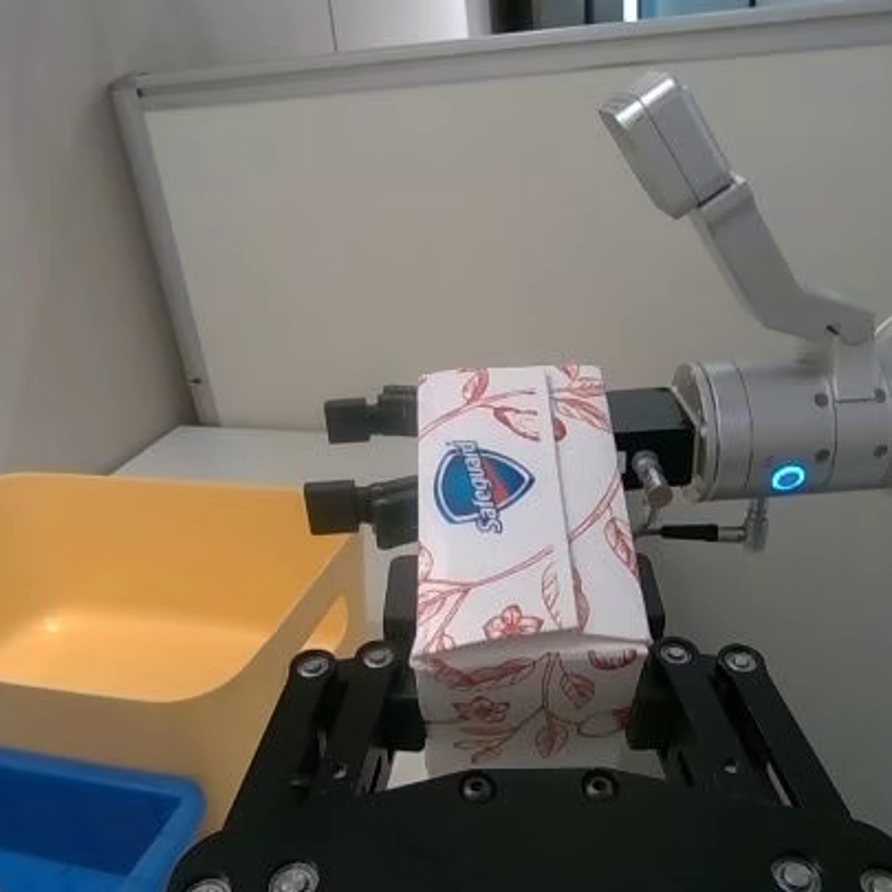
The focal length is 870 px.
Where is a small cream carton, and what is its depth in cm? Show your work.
Location: (529, 611)
Endpoints: (420, 572), (635, 563)
Size in the image = √((635 − 420)² + (572 − 563)²) = 215 px
Physical size ≈ 3.7 cm
Depth = focal length × physical size / size in the image = 870 × 3.7 / 215 = 15.0 cm
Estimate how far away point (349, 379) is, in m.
0.91
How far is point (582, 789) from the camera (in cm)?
11.4
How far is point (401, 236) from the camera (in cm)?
81.4
